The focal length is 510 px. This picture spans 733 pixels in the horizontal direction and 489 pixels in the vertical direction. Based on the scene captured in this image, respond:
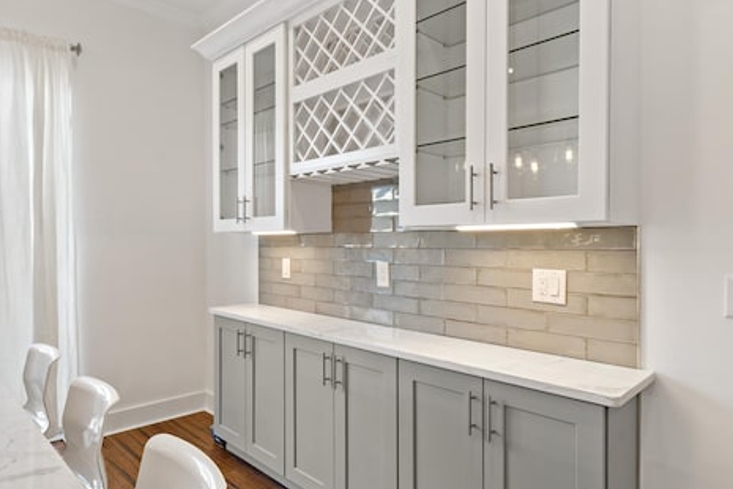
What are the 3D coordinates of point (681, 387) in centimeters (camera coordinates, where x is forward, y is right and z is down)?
(159, 100, 45)

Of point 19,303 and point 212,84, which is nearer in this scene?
point 19,303

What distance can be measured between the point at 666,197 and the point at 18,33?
11.1ft

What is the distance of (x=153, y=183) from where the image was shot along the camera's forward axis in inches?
140

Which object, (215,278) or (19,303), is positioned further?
(215,278)

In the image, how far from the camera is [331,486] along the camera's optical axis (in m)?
2.22

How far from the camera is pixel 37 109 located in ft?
9.76

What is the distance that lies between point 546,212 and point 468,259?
23.4 inches

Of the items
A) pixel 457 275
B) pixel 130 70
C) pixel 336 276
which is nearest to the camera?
pixel 457 275

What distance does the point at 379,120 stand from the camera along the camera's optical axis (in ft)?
7.16

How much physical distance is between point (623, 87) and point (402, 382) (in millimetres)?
1259

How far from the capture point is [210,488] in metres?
1.00

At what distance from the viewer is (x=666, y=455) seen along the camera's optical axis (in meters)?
1.61

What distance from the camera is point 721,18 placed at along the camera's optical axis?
5.00 feet

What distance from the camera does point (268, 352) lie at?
103 inches

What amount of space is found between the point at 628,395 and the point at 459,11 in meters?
1.42

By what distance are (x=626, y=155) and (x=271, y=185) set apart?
1.77 metres

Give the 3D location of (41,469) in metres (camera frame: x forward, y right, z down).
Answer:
(1.00, -0.65, 0.45)

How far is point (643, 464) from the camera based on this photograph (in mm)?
1648

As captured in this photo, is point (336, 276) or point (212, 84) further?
point (212, 84)

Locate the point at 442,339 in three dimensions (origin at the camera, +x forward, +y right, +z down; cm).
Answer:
(216, 32, 41)

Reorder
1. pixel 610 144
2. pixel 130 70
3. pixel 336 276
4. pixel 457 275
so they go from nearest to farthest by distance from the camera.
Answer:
1. pixel 610 144
2. pixel 457 275
3. pixel 336 276
4. pixel 130 70

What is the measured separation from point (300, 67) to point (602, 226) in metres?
1.65
